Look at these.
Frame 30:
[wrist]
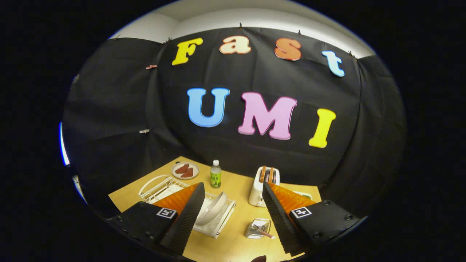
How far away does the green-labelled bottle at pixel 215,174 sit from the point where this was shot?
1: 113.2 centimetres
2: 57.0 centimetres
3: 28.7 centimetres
2
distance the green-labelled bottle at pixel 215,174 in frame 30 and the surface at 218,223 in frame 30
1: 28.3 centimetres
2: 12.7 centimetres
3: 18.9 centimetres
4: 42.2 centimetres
1
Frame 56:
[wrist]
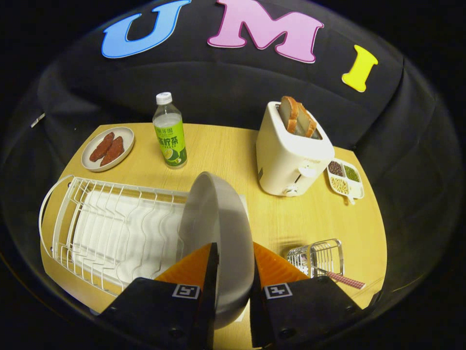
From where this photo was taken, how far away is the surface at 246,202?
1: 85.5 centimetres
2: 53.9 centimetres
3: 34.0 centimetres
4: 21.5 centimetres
3
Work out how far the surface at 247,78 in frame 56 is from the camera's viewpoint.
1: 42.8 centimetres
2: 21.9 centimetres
1
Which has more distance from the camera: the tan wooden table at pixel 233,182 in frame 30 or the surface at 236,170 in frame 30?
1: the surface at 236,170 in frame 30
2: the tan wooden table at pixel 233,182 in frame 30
1
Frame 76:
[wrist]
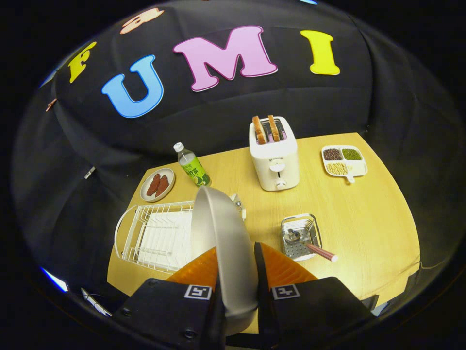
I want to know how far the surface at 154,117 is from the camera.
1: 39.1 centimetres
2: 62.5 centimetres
2
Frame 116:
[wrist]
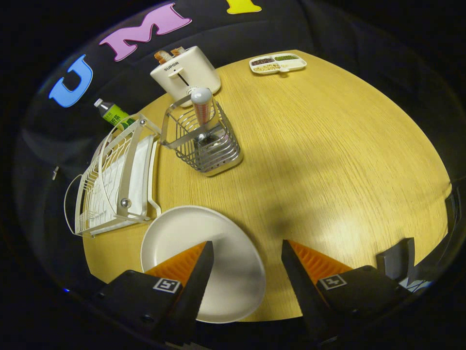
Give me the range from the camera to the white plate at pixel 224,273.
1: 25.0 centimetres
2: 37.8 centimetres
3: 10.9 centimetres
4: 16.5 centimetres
4
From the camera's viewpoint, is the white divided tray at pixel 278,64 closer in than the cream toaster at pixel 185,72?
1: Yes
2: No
2
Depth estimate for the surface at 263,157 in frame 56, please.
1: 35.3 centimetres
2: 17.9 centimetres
1
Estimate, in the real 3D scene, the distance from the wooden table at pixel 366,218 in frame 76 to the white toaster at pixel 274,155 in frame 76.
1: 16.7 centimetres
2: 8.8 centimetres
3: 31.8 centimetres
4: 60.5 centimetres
3
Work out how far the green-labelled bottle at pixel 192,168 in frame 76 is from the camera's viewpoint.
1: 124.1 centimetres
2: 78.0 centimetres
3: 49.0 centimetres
3
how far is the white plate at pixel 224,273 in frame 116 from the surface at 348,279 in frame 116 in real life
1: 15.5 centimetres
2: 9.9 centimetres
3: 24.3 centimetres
1
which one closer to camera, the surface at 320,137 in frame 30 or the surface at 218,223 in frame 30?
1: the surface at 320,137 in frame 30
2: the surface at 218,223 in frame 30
2
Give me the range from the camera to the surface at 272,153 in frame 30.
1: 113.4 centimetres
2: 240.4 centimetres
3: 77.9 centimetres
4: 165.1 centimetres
3
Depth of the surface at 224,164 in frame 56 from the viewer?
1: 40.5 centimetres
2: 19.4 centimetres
1
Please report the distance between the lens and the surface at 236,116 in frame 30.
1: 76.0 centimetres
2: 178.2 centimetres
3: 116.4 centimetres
1
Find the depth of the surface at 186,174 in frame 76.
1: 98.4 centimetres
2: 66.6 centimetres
2
